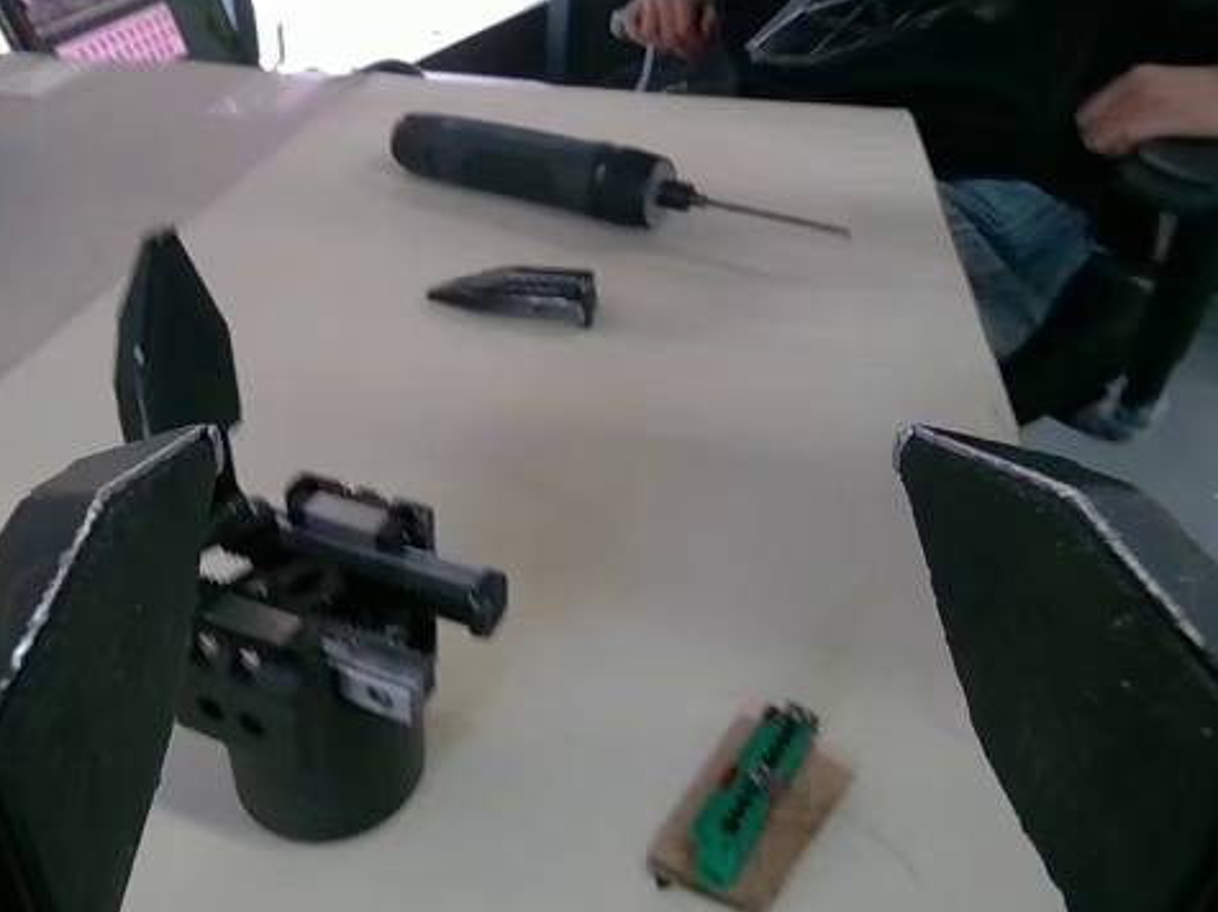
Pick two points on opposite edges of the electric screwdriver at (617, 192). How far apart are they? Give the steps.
True size: about 3.7 cm
Edges: (610, 222), (628, 150)
Size in pixels = sqrt((628 - 610)^2 + (222 - 150)^2) = 74 px
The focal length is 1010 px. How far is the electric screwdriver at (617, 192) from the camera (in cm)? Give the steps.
Depth = focal length * true size / size in pixels = 1010 * 3.7 / 74 = 50.5 cm
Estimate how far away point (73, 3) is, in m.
1.023
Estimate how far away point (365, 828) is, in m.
0.236
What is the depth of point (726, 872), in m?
0.220
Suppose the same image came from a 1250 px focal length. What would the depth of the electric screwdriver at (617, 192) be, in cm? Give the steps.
Depth = focal length * true size / size in pixels = 1250 * 3.7 / 74 = 62.5 cm
